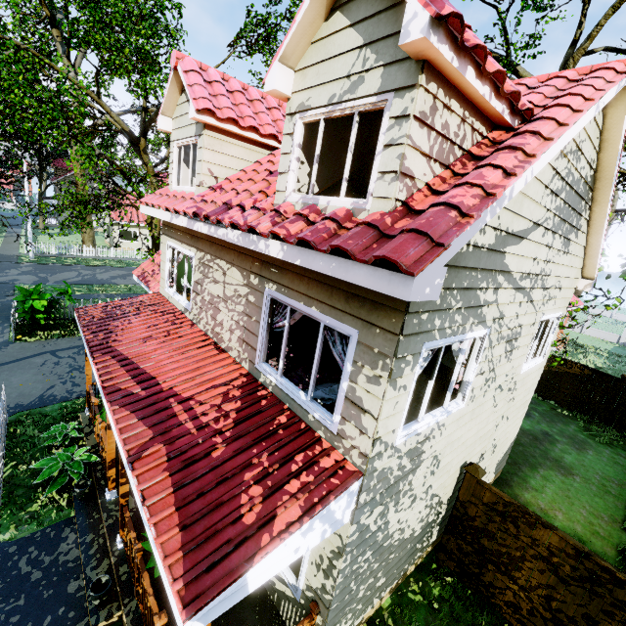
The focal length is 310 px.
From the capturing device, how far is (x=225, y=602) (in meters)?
2.73

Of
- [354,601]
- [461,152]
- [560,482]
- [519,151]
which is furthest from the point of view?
[560,482]

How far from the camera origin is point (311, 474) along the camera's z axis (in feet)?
11.9

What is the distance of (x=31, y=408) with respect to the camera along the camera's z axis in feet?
30.7

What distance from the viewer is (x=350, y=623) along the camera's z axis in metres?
4.96

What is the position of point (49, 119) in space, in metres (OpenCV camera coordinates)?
(-7.51, -5.50, 8.91)

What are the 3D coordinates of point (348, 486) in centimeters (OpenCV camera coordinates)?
(40, 193, 348)

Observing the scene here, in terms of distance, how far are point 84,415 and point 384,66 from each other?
34.8ft

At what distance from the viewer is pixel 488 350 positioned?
518 centimetres

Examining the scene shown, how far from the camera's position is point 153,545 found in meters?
3.01

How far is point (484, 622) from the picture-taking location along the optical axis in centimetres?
588

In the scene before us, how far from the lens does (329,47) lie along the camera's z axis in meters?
3.67

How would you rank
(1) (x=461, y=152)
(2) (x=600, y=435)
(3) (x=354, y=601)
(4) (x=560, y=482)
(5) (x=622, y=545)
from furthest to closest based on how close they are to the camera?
(2) (x=600, y=435), (4) (x=560, y=482), (5) (x=622, y=545), (3) (x=354, y=601), (1) (x=461, y=152)

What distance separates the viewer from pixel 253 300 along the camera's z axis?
5262mm

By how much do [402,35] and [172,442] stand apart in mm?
4983

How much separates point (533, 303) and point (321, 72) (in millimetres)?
5492

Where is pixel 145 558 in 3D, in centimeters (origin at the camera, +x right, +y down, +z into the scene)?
(-300, 439, 561)

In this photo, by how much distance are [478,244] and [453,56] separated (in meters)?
1.84

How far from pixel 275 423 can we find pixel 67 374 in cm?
1079

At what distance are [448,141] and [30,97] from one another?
9847 millimetres

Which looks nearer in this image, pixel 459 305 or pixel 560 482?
pixel 459 305

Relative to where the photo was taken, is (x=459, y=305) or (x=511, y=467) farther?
(x=511, y=467)

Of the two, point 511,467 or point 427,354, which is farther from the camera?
point 511,467
